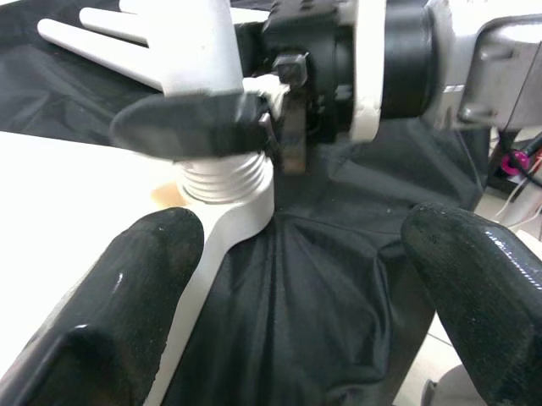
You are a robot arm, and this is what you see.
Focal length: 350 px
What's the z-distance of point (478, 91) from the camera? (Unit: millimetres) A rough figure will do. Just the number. 128
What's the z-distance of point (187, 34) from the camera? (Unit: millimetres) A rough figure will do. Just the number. 133
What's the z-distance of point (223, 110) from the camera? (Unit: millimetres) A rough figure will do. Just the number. 126
